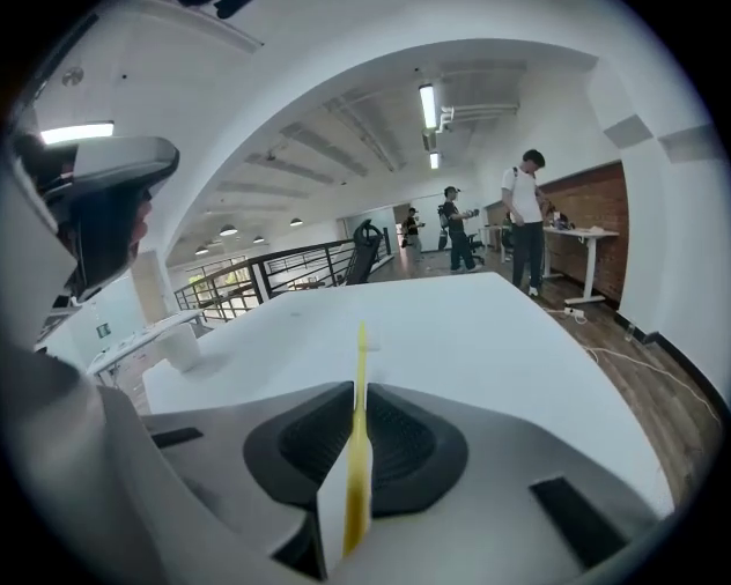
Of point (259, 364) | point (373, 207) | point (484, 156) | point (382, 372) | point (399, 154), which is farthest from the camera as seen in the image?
point (373, 207)

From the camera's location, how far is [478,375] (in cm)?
14.7

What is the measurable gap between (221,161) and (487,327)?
2336mm

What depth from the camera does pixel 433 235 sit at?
16.131 ft

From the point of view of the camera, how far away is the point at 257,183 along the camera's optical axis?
391.4 cm

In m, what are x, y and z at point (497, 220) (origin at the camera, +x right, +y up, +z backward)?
(3.172, 1.729, -3.421)

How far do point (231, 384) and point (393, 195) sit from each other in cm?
578.2

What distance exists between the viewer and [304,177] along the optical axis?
4.305 metres

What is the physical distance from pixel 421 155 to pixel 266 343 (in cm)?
561.9

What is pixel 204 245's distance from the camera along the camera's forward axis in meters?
4.488

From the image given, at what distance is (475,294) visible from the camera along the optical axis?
12.41 inches

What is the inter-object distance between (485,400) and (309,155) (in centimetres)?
498.7

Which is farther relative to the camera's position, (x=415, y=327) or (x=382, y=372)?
(x=415, y=327)

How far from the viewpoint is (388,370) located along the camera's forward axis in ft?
0.606

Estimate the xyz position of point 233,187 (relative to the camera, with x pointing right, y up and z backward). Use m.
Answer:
(-3.368, 2.685, -3.392)

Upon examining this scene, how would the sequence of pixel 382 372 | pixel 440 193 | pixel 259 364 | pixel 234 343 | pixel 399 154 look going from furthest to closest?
1. pixel 440 193
2. pixel 399 154
3. pixel 234 343
4. pixel 259 364
5. pixel 382 372

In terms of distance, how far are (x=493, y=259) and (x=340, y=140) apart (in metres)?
4.158

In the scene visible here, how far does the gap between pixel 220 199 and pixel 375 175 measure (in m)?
4.641

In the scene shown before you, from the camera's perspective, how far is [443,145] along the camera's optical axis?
3.130 m

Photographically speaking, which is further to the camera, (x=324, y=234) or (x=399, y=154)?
(x=324, y=234)

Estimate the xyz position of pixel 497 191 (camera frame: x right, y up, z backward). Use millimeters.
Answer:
(2875, 2191, -2937)

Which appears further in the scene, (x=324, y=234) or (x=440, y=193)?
(x=324, y=234)

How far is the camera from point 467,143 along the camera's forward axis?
2.961 m
